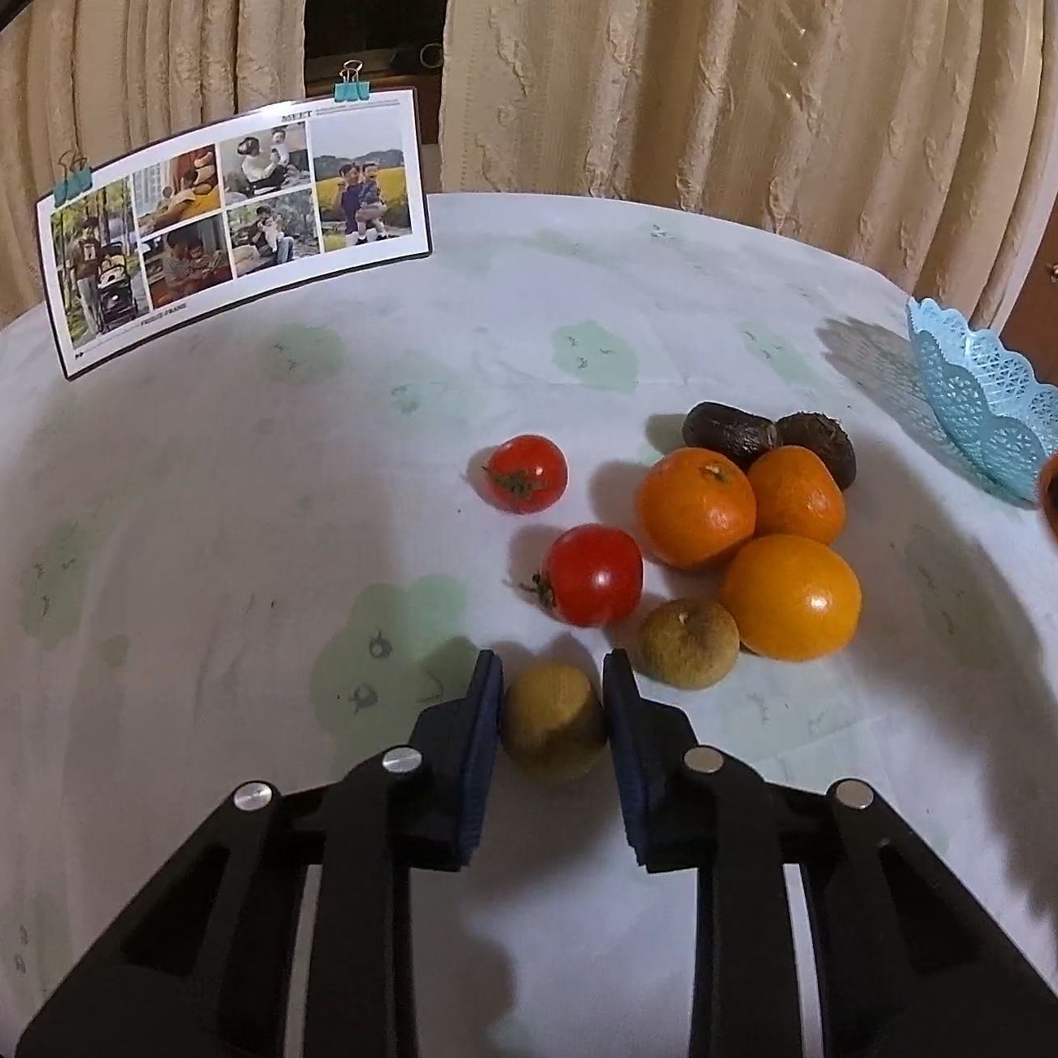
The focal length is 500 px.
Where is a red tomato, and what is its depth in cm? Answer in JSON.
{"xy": [527, 468], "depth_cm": 15.5}
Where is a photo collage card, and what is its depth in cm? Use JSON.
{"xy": [202, 222], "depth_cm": 22.0}
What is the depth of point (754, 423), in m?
0.171
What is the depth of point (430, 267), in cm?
30.6
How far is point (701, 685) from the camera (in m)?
0.123
